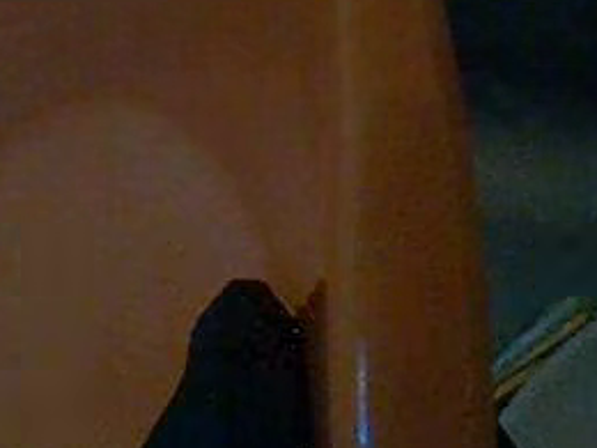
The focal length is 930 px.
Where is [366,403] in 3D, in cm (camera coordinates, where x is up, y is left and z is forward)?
(-1.2, -0.4, 6.1)

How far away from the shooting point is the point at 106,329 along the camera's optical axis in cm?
14.0

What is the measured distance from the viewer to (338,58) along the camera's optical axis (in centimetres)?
6.7

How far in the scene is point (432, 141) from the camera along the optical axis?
65 mm

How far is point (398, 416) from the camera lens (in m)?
0.061

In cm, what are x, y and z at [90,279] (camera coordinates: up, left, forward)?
(-0.9, 3.3, 14.4)

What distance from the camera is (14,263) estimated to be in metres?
0.159

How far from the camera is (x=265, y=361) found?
7.8 cm

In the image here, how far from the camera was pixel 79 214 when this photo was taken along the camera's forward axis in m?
0.148

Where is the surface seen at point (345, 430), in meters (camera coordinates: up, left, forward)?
(-0.014, -0.003, 0.062)

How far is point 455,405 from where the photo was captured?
0.062 meters

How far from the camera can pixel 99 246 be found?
0.143m
